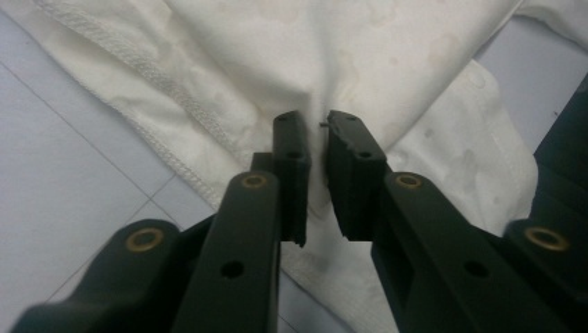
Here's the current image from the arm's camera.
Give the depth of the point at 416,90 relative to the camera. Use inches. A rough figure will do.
4 in.

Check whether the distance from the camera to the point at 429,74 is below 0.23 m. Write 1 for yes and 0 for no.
1

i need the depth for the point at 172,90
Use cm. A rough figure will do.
11 cm.

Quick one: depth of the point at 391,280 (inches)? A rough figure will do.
3 in.

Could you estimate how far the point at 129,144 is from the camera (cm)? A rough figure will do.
11 cm.

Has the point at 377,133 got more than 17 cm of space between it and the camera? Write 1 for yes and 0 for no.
0

